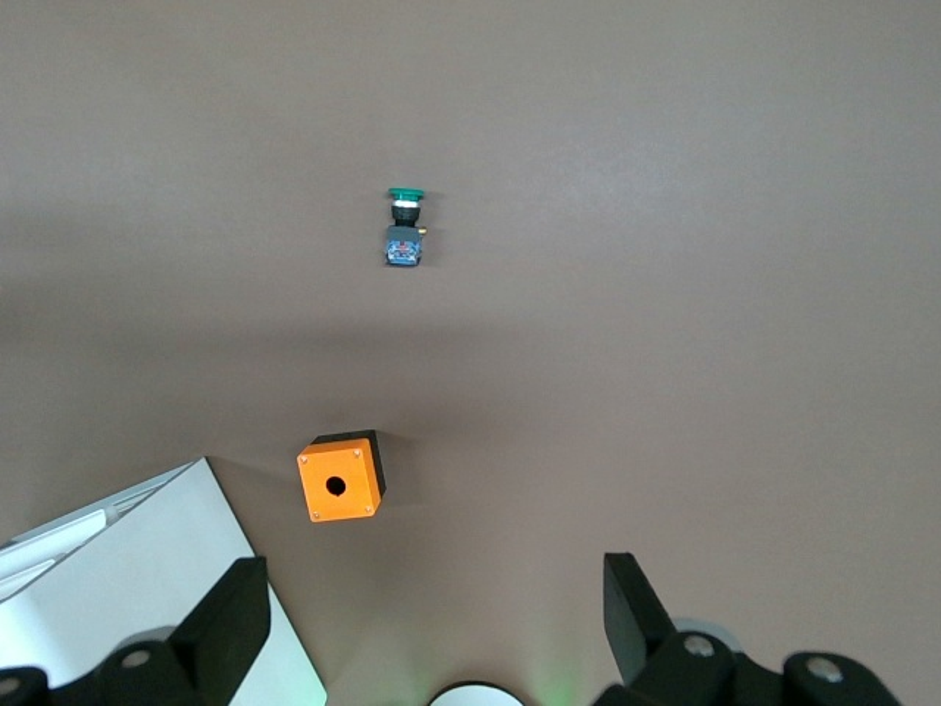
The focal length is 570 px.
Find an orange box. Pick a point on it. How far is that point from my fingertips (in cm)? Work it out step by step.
Where the fingertips would meet: pixel (436, 562), depth ≈ 16.4 cm
Orange box: pixel (341, 466), depth ≈ 60.5 cm
Ahead = object depth − fingertip depth = 60.5 − 16.4 = 44.1 cm
Right of the fingertips ≈ -13.0 cm
Down from the fingertips ≈ 5.9 cm
Straight-line distance = √(ahead² + right² + down²) = √(44.1² + (-13.0)² + 5.9²) = 46.4 cm
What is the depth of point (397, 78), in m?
0.582
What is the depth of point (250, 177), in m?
0.611
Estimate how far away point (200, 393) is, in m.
0.664
